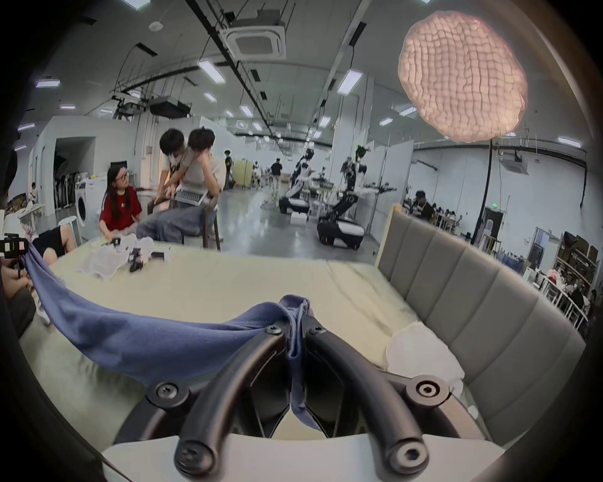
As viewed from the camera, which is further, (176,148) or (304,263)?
(176,148)

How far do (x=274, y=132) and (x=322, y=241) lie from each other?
6.252 metres

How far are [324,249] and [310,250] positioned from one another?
20.1 centimetres

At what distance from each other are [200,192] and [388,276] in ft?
4.852

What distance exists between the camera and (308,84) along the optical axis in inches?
183.07

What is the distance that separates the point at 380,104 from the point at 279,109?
4.056m

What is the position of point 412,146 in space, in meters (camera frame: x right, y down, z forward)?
(1.524, -1.316, 1.935)

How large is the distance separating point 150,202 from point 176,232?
54.1 centimetres

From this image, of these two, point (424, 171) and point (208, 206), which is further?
point (424, 171)

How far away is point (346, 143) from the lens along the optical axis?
5.115 m

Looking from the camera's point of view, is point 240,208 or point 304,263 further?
point 240,208

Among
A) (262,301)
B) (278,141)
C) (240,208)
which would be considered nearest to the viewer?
(262,301)

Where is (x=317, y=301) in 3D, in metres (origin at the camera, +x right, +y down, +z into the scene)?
(0.057, 0.228, 0.650)

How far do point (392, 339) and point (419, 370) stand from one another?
14.6 centimetres

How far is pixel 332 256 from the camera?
2.281 metres

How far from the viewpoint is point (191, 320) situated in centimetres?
44.6

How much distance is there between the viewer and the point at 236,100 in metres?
5.200

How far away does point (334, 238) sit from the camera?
8.274 feet

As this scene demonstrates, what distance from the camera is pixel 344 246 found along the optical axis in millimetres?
2600

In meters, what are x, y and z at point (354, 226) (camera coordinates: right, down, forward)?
(0.779, -0.224, 2.555)

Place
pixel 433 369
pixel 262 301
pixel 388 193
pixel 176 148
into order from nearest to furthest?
pixel 433 369
pixel 262 301
pixel 176 148
pixel 388 193

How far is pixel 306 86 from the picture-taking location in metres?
4.756

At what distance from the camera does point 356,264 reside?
100.1 cm
